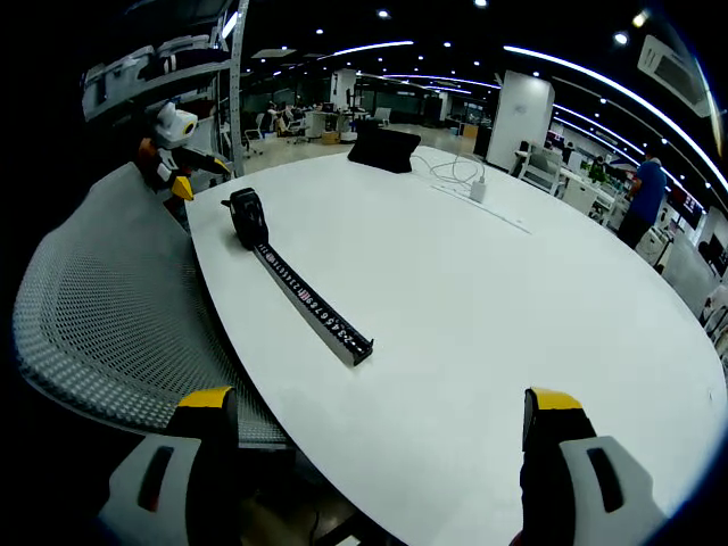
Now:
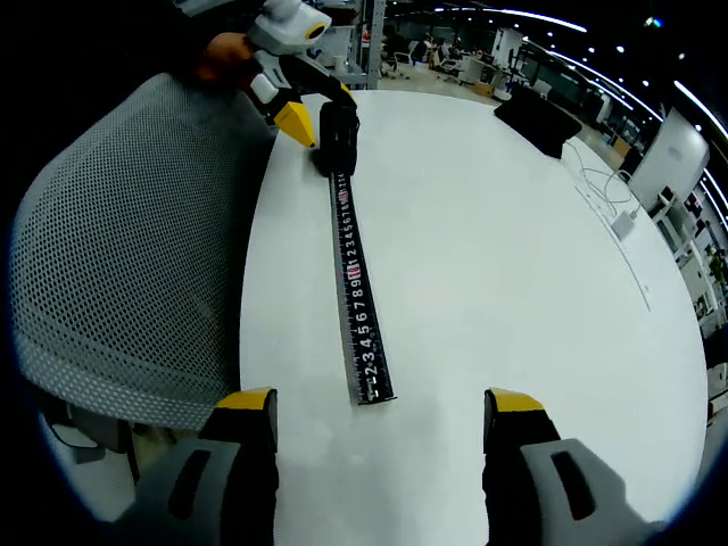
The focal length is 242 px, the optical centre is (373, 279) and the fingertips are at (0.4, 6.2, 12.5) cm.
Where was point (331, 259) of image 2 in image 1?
[283, 295]
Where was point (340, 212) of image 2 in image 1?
[274, 267]
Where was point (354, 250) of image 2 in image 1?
[297, 284]
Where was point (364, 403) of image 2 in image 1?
[357, 363]
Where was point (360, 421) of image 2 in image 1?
[358, 375]
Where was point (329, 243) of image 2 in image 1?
[276, 288]
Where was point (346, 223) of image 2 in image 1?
[282, 272]
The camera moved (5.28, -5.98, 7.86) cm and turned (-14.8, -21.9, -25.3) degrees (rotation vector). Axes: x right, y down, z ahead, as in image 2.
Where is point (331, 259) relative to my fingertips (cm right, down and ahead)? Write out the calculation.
In image 1: (283, 295)
Lens distortion: too large to triangulate
Depth ≈ 21.4 cm
Right of the camera = (x - centre x) · depth / focal length = (331 - 373) · 21.4 / 242 = -3.7 cm
Down from the camera = (y - centre y) · depth / focal length = (259 - 279) · 21.4 / 242 = -1.8 cm
Offset = (right, down, depth) - fingertips = (-3.7, -1.8, 21.4) - (0.4, 6.2, 12.5) = (-4.1, -8.0, 8.9) cm
If I closed now, would that point be between the fingertips? no
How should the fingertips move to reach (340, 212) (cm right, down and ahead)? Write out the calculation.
In image 1: (274, 267)
Lens distortion: too large to triangulate
Depth ≈ 23.7 cm
Right of the camera ≈ -3.3 cm
Down from the camera ≈ -6.8 cm
Offset = (right, down, depth) - fingertips = (-3.3, -6.8, 23.7) - (0.4, 6.2, 12.5) = (-3.7, -13.0, 11.2) cm
If I closed now, would that point be between the fingertips? no
